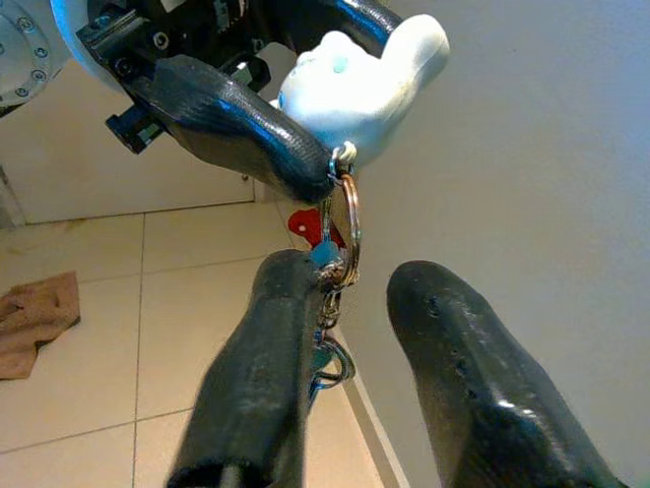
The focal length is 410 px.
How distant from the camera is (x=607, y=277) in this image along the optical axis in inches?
15.50

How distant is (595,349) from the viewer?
41.6 cm

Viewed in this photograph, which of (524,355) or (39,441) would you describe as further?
(39,441)

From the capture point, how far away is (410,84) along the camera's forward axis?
0.095 metres

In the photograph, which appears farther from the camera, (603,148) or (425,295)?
(603,148)

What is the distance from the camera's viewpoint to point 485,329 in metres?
0.067

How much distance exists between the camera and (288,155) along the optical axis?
3.34 inches

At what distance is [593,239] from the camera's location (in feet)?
1.320

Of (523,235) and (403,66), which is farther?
(523,235)

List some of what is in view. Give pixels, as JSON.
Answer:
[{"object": "shiny metal ring", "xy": [349, 228]}]

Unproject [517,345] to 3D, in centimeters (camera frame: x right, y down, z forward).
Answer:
(3.1, 1.7, 6.6)

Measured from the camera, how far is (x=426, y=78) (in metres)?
0.100

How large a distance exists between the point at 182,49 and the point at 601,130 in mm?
394

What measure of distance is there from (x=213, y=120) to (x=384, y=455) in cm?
110.1

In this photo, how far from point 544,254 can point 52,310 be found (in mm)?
1367

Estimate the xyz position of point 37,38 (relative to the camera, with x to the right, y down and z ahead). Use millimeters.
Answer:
(-117, -82, 167)

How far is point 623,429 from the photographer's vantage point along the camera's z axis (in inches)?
15.68

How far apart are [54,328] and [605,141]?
1396mm
